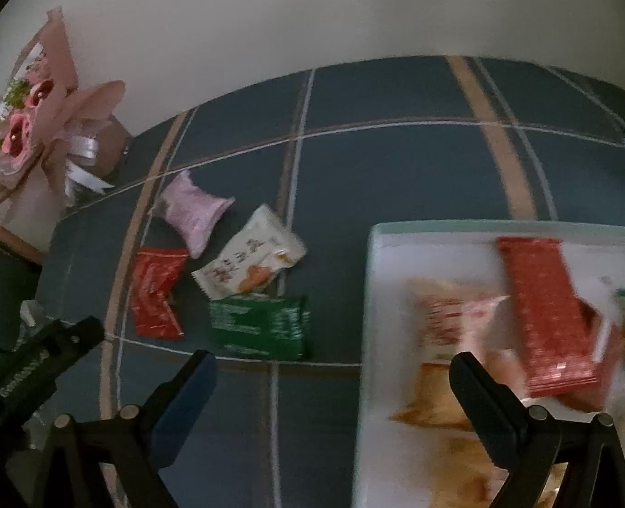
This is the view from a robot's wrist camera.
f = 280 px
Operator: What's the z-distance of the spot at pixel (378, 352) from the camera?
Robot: 17.4 cm, roughly.
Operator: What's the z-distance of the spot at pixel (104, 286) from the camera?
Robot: 29.8 cm, roughly.
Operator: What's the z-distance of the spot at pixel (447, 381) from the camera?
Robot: 12.3 cm, roughly.
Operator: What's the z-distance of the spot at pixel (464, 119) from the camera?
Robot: 23.2 cm, roughly.
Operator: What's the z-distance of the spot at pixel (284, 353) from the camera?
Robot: 17.7 cm, roughly.
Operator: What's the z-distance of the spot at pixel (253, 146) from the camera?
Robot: 29.7 cm, roughly.
